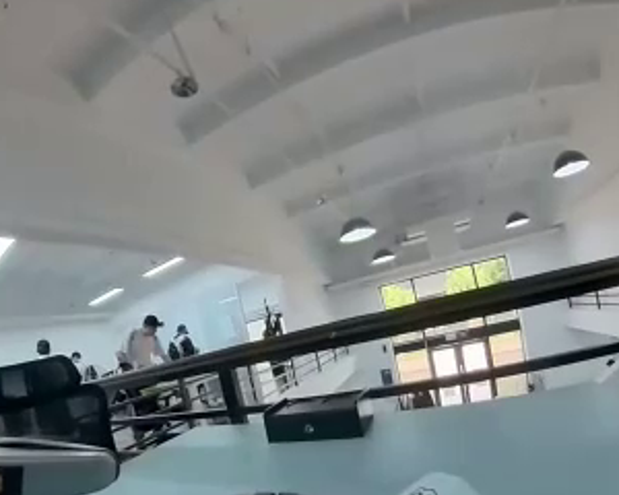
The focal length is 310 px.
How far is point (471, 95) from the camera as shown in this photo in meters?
4.22

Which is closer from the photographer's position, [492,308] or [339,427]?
[339,427]

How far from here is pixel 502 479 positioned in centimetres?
32.1

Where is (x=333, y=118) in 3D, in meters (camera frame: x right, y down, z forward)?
(0.335, -1.768, 4.365)

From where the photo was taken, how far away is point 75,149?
273.7 centimetres

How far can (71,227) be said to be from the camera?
8.254 feet

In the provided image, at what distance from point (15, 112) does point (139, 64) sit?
1.22 meters

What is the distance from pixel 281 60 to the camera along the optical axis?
3.42m

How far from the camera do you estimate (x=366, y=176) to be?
5.50 m

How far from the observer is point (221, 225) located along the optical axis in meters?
4.50

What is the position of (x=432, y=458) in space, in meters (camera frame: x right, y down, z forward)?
(0.222, 0.343, 0.436)

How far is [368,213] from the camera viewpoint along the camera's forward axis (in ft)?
20.58

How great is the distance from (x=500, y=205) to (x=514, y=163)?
2.930ft

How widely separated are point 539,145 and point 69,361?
6826 millimetres

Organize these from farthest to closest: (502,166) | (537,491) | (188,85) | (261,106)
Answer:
1. (502,166)
2. (261,106)
3. (188,85)
4. (537,491)

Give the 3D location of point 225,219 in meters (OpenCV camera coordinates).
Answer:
(-1.221, -0.441, 4.619)

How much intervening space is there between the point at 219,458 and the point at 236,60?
3618mm

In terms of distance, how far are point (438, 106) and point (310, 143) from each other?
187.3 centimetres

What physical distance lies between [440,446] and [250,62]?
3747 mm

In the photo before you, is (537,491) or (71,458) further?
(537,491)

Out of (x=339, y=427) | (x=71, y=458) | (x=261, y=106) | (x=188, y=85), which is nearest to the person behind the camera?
(x=71, y=458)

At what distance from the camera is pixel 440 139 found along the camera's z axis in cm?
495.8

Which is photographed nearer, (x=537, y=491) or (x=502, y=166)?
(x=537, y=491)
